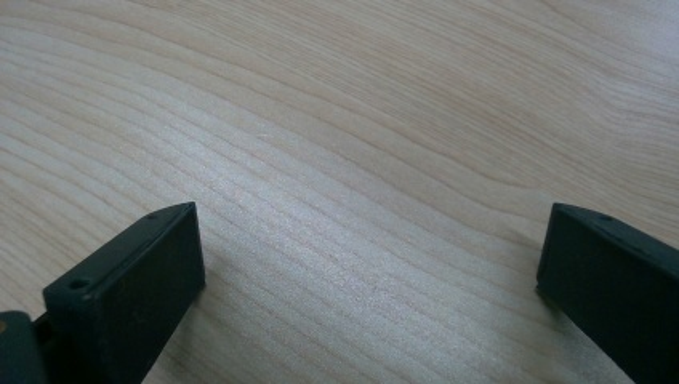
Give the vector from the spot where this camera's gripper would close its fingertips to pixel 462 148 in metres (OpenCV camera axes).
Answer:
(0.031, -0.021, 0.001)

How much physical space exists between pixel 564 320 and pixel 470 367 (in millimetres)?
28

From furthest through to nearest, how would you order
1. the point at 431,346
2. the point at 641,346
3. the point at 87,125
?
1. the point at 87,125
2. the point at 431,346
3. the point at 641,346

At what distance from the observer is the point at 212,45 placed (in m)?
0.135

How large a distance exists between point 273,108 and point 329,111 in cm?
2.0

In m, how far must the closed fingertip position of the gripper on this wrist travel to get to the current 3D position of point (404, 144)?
0.025

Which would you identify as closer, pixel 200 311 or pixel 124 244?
pixel 124 244

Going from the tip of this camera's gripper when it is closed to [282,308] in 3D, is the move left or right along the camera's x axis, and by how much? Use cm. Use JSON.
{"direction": "left", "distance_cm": 2.4}

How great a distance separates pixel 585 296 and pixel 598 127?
0.240 feet

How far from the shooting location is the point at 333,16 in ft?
0.465

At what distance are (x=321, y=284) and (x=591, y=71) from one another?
0.125 m

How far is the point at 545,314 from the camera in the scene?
9.3 cm

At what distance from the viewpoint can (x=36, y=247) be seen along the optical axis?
0.098 meters

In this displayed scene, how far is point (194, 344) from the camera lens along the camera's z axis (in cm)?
8.9

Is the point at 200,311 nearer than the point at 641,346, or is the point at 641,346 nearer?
the point at 641,346

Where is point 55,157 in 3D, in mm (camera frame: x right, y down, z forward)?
(-92, -11, 112)

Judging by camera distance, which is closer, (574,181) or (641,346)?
(641,346)

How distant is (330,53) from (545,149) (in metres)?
0.083

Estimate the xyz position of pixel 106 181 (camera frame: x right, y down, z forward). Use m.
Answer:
(-0.073, -0.003, 0.108)

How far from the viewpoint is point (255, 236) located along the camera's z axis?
0.335 feet

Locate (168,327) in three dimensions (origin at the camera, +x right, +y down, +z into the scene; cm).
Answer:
(-3.4, 2.7, 6.8)

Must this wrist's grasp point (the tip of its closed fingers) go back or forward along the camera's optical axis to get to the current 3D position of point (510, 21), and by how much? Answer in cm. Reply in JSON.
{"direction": "forward", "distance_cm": 2.8}

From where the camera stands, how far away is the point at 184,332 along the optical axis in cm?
8.9

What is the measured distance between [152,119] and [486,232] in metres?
0.115

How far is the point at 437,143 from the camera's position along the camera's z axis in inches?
4.49

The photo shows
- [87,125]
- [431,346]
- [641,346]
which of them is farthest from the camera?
[87,125]

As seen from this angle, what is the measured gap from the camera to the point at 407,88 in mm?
124
